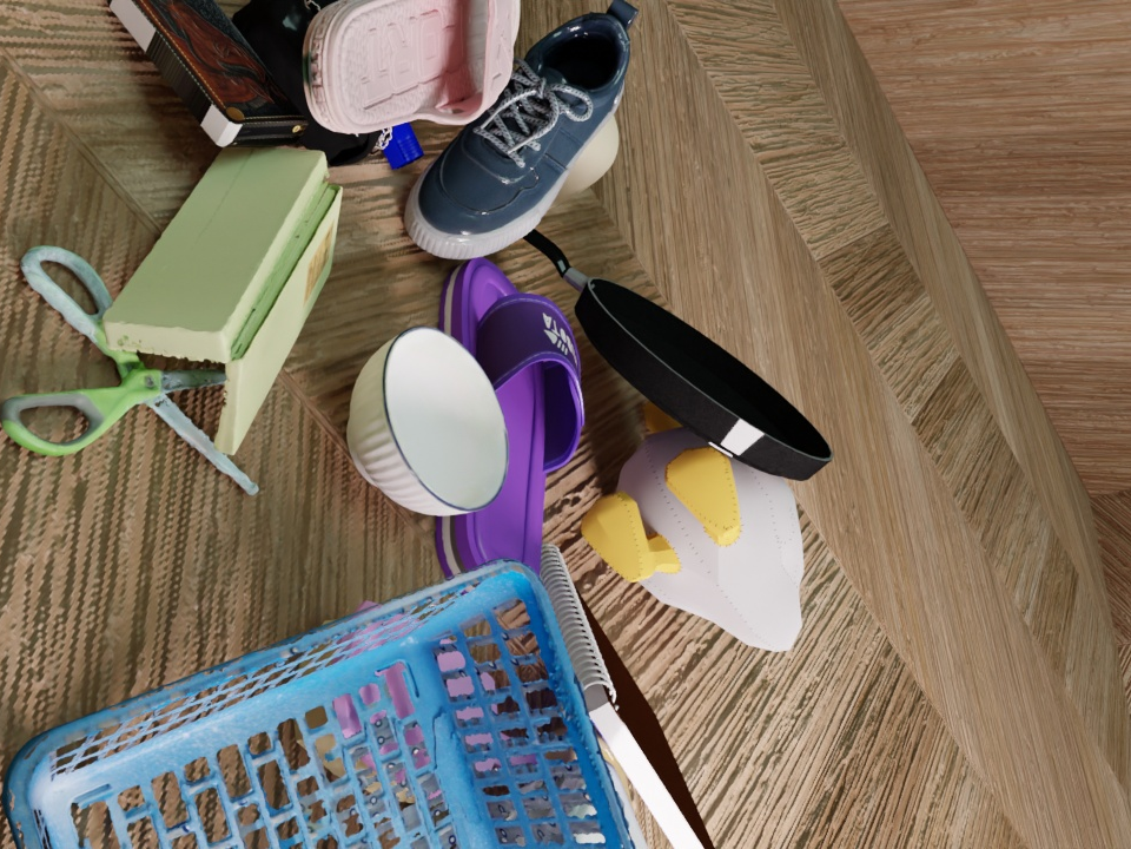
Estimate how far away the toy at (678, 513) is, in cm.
88.1
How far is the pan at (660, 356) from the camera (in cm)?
83.9
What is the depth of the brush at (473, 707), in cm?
62.5
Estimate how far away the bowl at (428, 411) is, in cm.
67.3
